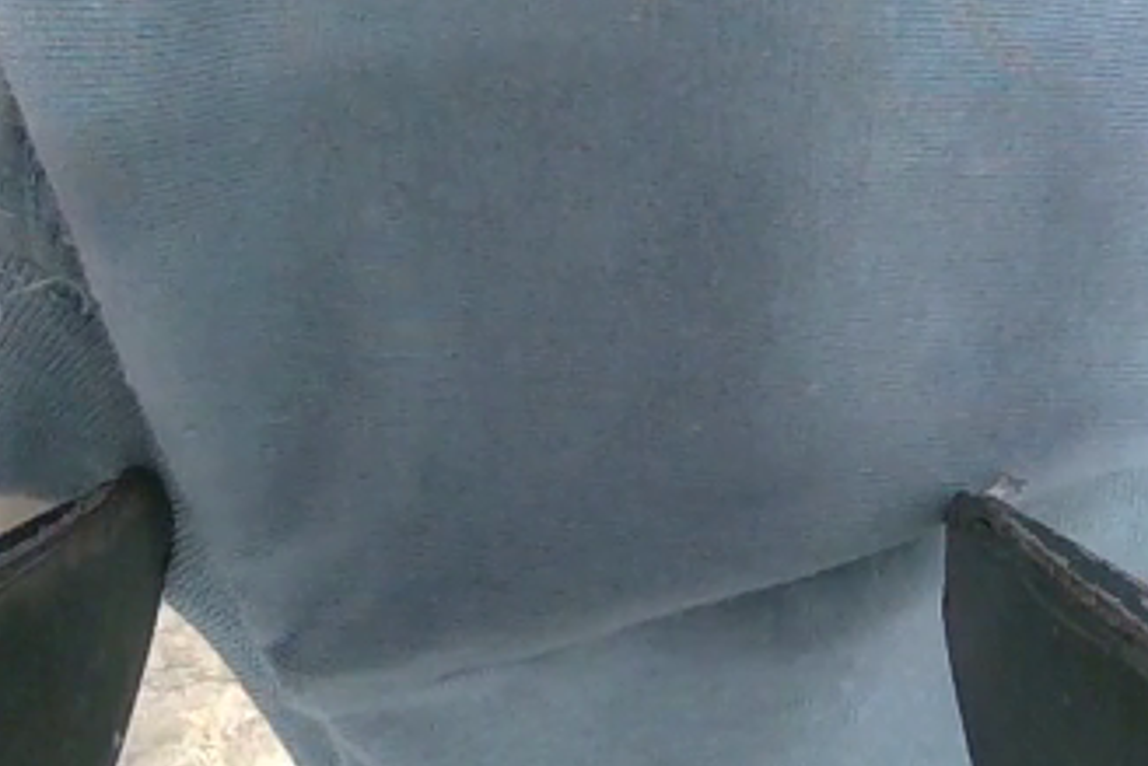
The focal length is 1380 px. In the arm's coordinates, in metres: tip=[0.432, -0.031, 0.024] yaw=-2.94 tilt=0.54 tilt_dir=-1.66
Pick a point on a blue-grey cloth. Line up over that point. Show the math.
Blue-grey cloth: pixel (572, 187)
Spot straight below the gripper: (546, 517)
Offset right in the picture ≈ 0.003 m
Offset up in the picture ≈ 0.037 m
Picture right, in the arm's axes = (cos(yaw), sin(yaw)) = (cos(-2.94), sin(-2.94)) = (-0.980, -0.200)
Picture up, in the arm's axes = (-sin(yaw), cos(yaw)) = (0.200, -0.980)
Move = offset right · picture right + offset up · picture up = 0.003 · (-0.980, -0.200) + 0.037 · (0.200, -0.980) = (0.004, -0.037) m
Goal = tip + move = (0.432, -0.031) + (0.004, -0.037) = (0.436, -0.068) m
Distance to move = √(0.004² + (-0.037)²) = 0.037 m
Lined up to begin with (within 0.02 m)? 0.037 ≥ 0.02, so no
